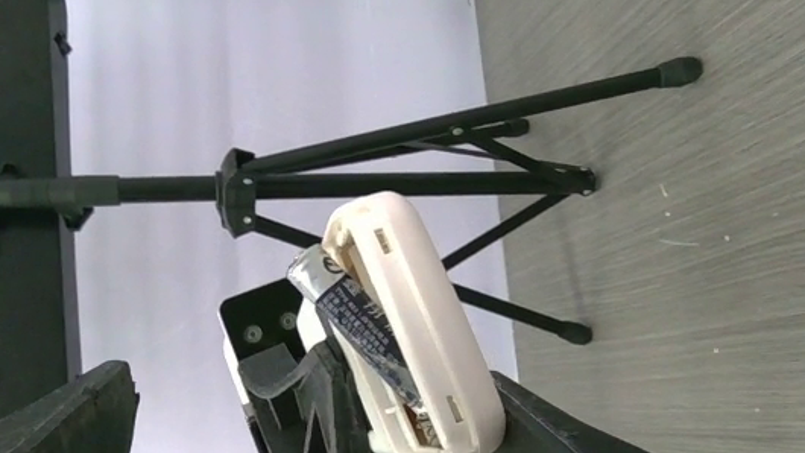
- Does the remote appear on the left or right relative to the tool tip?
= right
